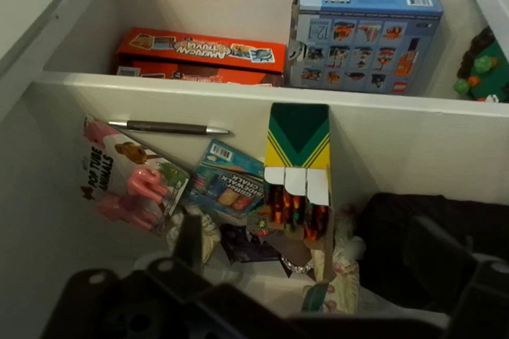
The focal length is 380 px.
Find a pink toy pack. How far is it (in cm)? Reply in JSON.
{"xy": [130, 176], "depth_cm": 48.2}
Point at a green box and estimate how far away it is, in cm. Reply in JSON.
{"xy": [298, 137], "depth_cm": 34.6}
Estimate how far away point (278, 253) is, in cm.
59.7
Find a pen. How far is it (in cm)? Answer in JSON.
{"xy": [171, 127], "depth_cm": 41.8}
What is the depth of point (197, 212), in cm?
51.5
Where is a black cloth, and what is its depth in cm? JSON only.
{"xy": [395, 238], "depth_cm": 43.8}
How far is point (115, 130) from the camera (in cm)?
43.0
